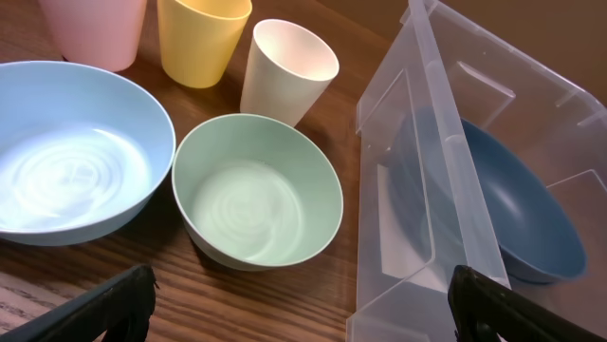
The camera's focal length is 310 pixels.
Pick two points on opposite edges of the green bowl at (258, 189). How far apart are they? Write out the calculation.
Actual span ~ 11.5 cm
Edges: (177, 202), (336, 178)
Apparent span = sqrt((336 - 177)**2 + (202 - 178)**2) = 161 px
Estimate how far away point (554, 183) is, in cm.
38.1
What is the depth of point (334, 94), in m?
0.383
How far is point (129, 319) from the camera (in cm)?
8.3
